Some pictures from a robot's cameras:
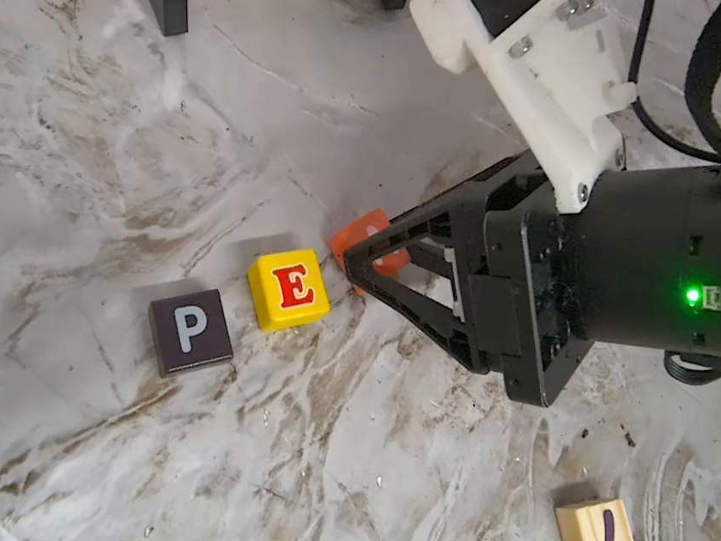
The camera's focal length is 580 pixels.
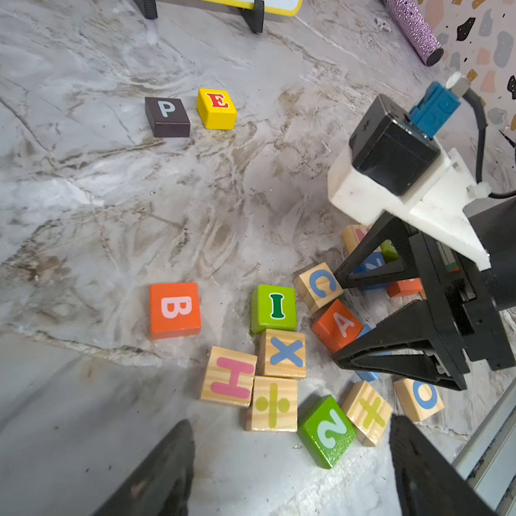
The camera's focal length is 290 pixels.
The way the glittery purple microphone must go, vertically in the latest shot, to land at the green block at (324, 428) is down.
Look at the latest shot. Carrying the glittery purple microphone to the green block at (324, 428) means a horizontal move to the left in the frame.
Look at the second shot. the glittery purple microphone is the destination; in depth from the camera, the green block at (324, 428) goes farther
